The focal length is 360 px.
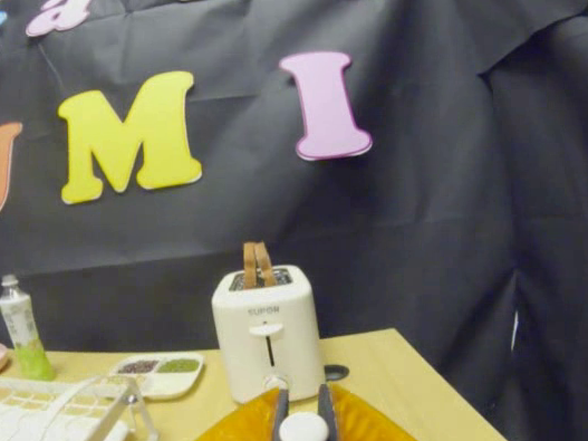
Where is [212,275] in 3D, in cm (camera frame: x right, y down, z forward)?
(-16.9, 12.7, 72.3)

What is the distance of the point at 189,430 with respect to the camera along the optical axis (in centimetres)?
34.1

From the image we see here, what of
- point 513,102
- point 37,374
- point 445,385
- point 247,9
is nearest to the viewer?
point 445,385

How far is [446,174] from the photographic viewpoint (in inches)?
30.36

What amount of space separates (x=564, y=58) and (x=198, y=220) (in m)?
0.850

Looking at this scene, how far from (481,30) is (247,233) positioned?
33.32 inches

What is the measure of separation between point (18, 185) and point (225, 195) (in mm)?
554

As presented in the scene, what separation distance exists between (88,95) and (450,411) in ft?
3.286

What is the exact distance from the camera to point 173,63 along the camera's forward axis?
0.761 m

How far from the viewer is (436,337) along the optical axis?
0.740 m

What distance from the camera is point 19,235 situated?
0.689 metres

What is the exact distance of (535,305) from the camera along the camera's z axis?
67.5 cm

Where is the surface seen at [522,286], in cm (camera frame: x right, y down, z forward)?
(55.3, 17.1, 72.9)

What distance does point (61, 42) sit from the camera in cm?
73.4

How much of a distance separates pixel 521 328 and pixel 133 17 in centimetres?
139.1

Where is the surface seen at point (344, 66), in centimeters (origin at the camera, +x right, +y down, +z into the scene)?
(11.4, -42.2, 77.6)

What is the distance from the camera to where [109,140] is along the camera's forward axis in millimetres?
732

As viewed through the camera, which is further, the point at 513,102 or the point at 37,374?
the point at 513,102

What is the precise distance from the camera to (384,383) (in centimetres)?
41.2

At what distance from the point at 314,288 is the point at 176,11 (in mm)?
894

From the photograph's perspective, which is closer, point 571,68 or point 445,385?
point 445,385

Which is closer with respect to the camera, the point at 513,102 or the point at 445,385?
the point at 445,385

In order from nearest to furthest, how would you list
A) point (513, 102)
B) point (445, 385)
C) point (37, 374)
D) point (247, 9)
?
point (445, 385) → point (37, 374) → point (513, 102) → point (247, 9)
